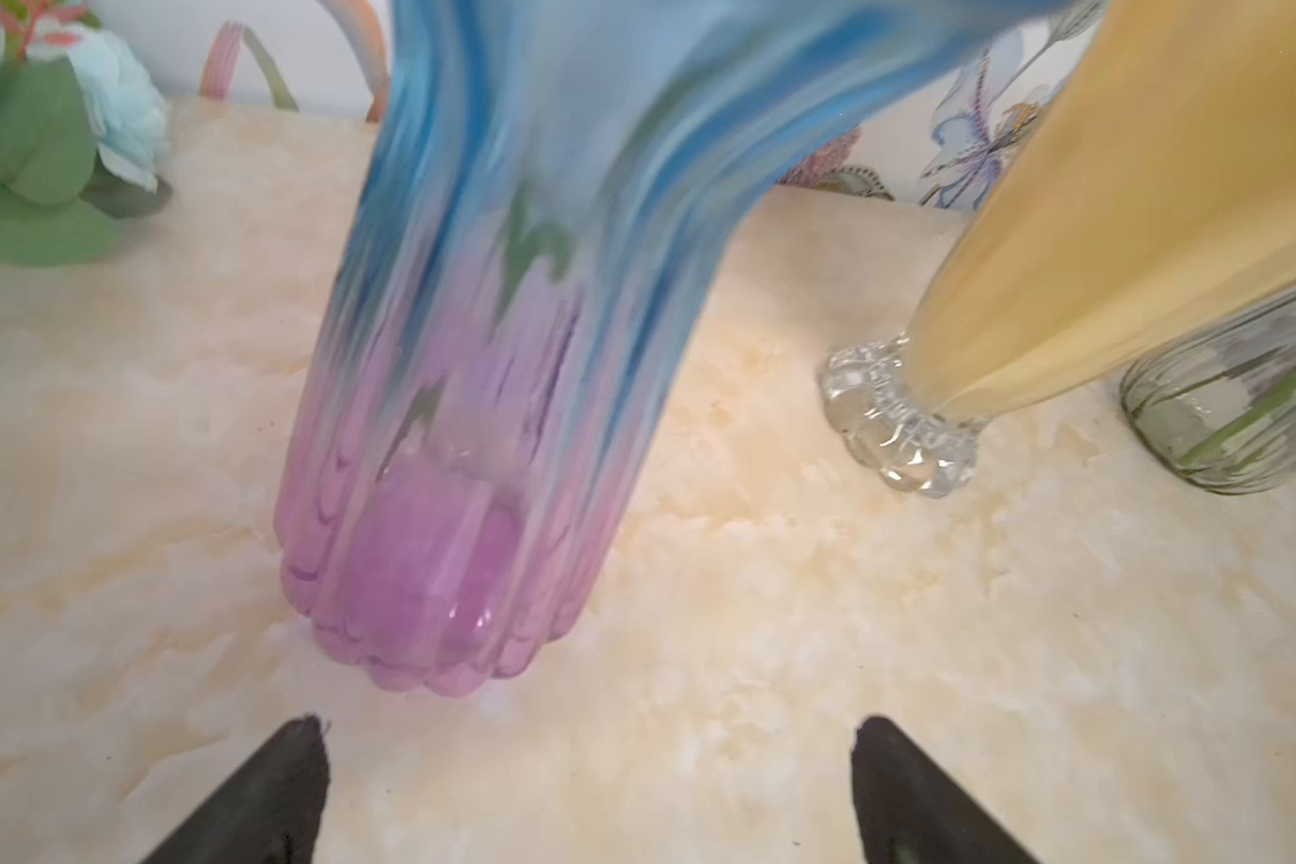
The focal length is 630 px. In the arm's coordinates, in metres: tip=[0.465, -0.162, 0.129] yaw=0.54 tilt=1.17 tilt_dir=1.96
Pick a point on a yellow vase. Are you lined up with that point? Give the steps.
Yellow vase: at (1274, 120)
Going straight down, the gripper lands at: (457, 844)
Error right in the image: about 0.175 m
Error up in the image: about 0.144 m
Image right, in the arm's axes = (cos(yaw), sin(yaw)) = (cos(0.54), sin(0.54)) = (0.858, 0.514)
Image up, in the arm's axes = (-sin(yaw), cos(yaw)) = (-0.514, 0.858)
Move = error right * image right + error up * image up = 0.175 * (0.858, 0.514) + 0.144 * (-0.514, 0.858) = (0.076, 0.214) m
New position = tip + move = (0.465, -0.162) + (0.076, 0.214) = (0.541, 0.052) m
Length of the move = sqrt(0.076^2 + 0.214^2) = 0.227 m
Lined up (within 0.02 m)? 0.227 >= 0.02, so no
